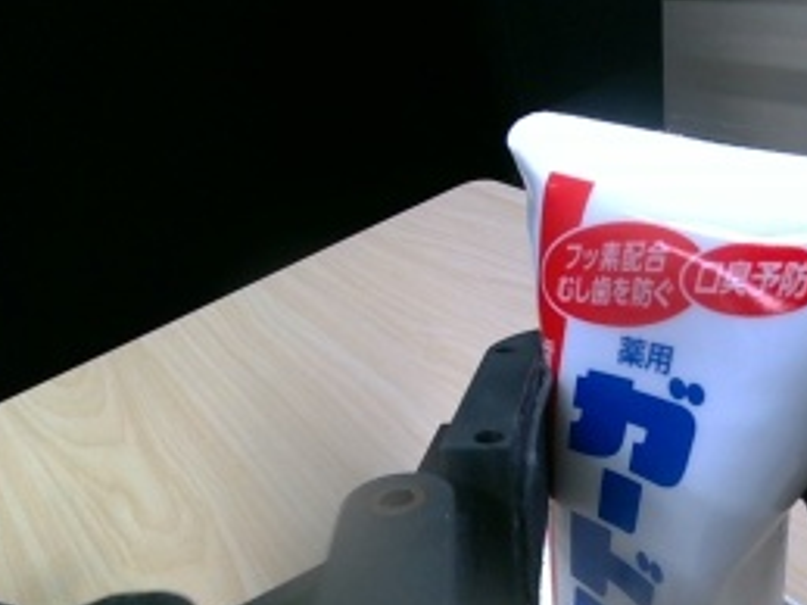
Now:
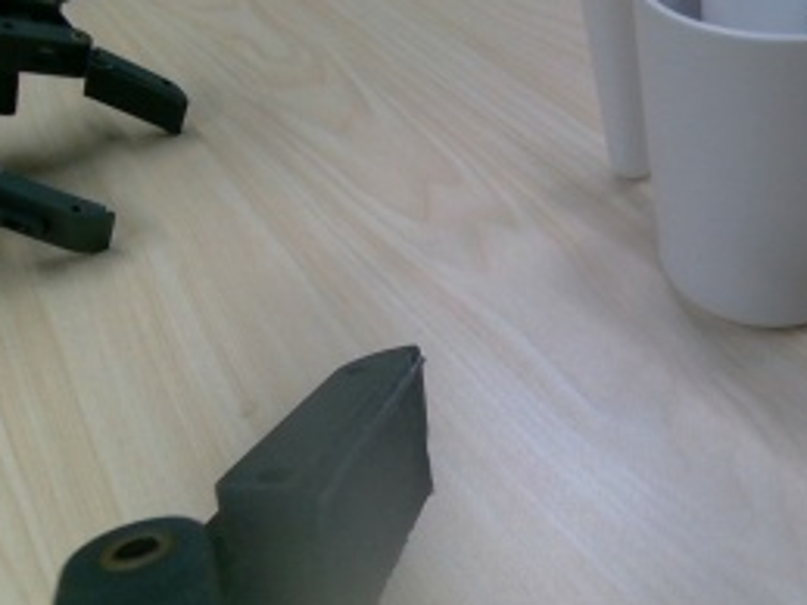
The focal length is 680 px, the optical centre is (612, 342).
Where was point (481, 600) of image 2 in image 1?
out of view
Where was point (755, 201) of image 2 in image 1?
out of view
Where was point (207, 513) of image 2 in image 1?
out of view
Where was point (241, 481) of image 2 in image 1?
on the gripper
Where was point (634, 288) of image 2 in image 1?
out of view
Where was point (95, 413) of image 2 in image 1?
out of view
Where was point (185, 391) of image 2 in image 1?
out of view
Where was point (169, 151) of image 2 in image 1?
out of view
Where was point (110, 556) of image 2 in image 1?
on the gripper
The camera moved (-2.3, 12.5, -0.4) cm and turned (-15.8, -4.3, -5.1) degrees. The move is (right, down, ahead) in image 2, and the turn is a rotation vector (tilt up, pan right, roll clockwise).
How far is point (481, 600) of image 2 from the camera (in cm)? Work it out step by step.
Match in image 1: out of view, so can't triangulate
Depth: about 16.8 cm
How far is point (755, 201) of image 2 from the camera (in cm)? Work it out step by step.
Match in image 1: out of view, so can't triangulate
Depth: about 16.7 cm
